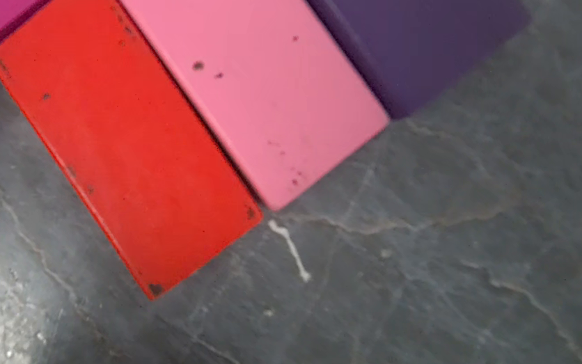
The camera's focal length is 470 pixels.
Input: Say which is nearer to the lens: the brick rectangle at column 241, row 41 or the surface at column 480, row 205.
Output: brick rectangle at column 241, row 41
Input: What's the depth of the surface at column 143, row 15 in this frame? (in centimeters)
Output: 9.1
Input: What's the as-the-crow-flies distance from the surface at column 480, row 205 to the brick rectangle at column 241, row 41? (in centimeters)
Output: 6.6
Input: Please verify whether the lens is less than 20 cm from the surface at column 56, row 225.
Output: yes
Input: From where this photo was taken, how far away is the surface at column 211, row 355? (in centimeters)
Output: 11.2
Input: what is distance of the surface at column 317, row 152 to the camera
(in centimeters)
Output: 10.1
